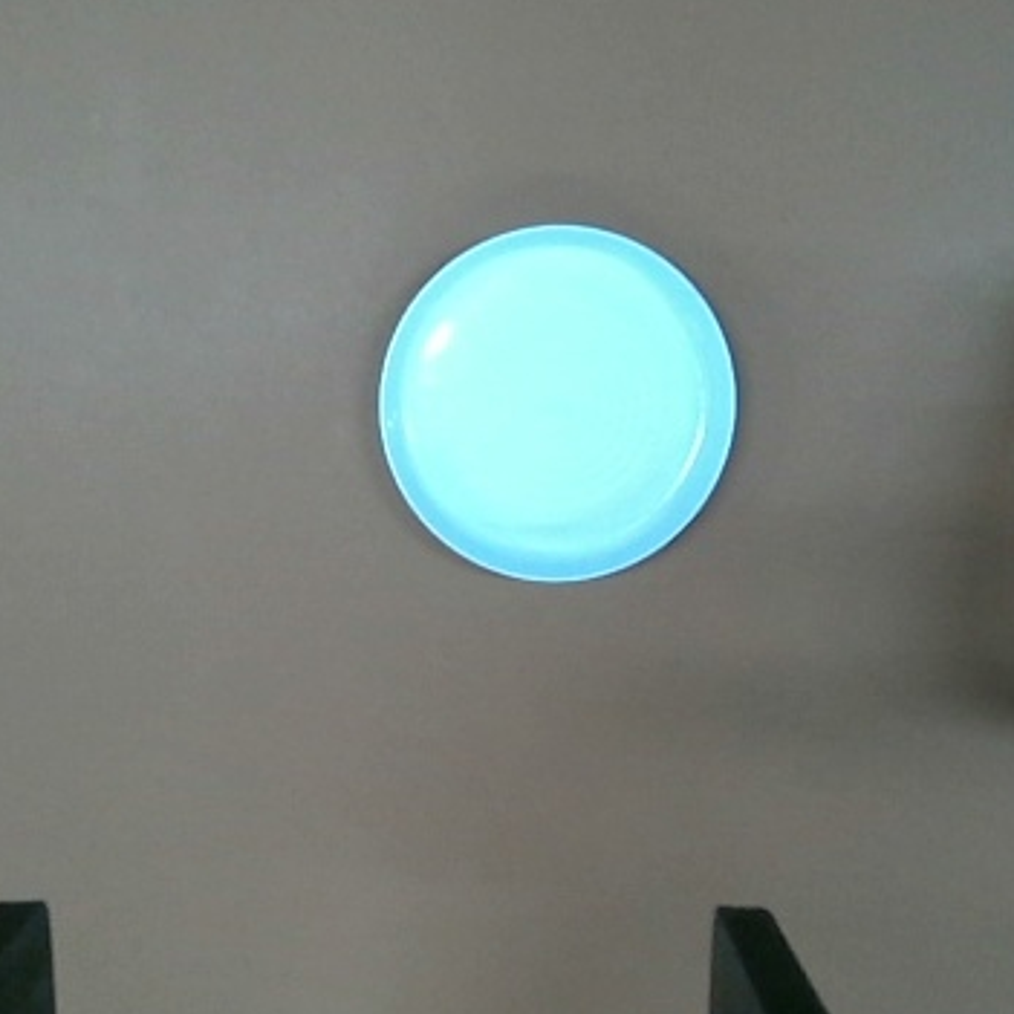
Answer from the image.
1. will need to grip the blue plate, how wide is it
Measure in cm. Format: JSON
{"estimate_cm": 19}
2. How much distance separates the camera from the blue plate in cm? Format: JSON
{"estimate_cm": 60}
